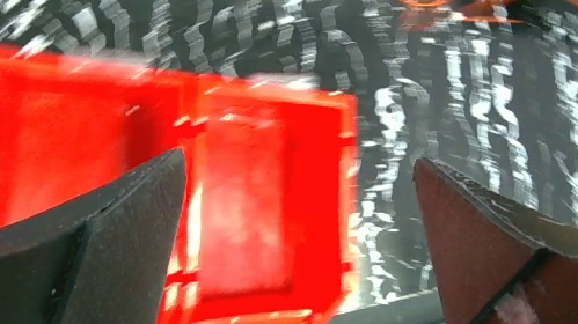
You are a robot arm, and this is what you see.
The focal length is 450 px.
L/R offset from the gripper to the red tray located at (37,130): 18.3 cm left.
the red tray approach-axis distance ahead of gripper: 10.2 cm.
